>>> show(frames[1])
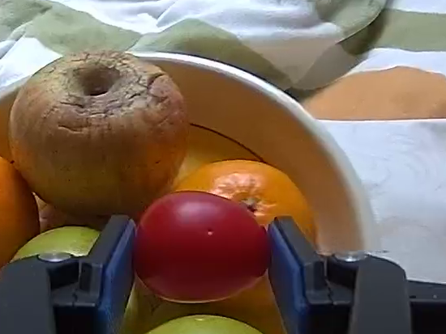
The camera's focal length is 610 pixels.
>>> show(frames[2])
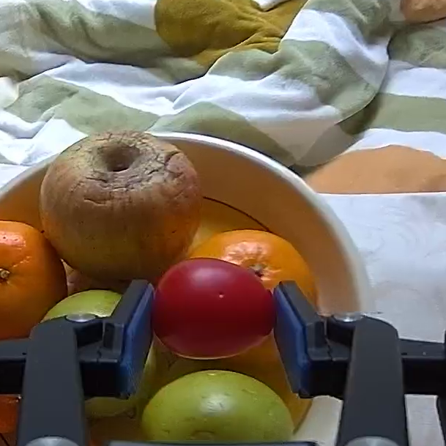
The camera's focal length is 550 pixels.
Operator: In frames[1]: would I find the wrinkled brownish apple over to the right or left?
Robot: left
